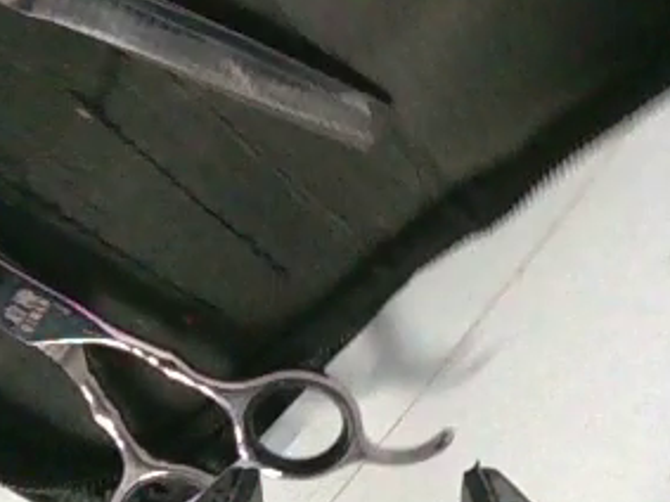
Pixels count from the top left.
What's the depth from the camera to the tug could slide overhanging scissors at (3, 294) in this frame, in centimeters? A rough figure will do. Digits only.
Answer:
19
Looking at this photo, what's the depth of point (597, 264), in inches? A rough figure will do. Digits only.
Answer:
9
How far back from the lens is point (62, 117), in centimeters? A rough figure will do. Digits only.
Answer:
19
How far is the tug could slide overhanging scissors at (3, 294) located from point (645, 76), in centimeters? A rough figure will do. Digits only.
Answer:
13
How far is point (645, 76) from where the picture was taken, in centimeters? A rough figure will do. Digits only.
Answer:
20
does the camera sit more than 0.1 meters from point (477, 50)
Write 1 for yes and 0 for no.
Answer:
1
